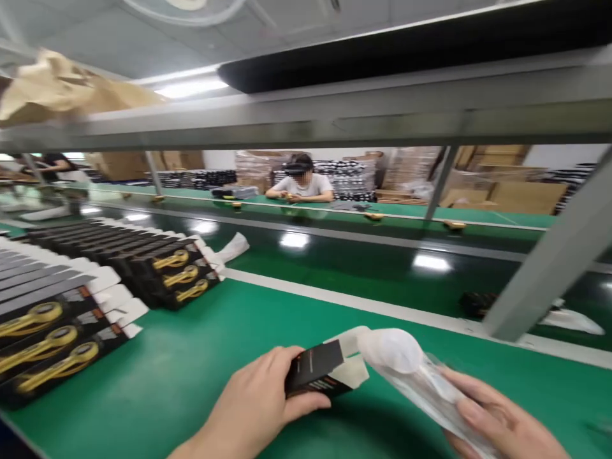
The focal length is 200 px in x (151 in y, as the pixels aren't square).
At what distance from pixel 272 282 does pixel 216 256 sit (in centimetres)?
18.1

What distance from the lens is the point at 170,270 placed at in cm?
39.6

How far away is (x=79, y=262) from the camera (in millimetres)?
383

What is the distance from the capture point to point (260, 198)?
159.9 centimetres

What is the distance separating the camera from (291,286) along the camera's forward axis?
475 mm

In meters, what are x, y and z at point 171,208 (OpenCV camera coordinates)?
(-1.087, -0.232, 1.610)

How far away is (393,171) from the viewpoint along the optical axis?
463.0cm

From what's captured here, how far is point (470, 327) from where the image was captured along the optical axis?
0.380 metres

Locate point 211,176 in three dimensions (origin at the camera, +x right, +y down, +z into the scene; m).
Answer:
(-2.633, -1.950, 5.489)

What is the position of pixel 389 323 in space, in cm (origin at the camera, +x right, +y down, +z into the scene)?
(16.1, 24.2, 39.6)

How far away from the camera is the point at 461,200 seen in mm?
3188

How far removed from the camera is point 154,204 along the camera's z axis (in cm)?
150.0

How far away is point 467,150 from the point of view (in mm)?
3499
